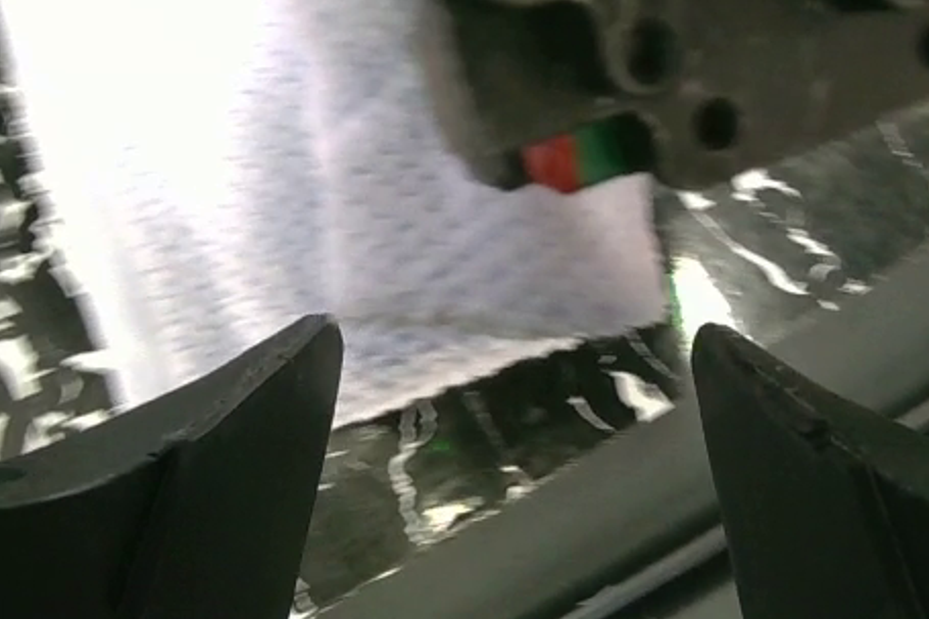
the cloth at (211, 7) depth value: 15.7cm
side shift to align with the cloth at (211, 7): left: 6.1cm
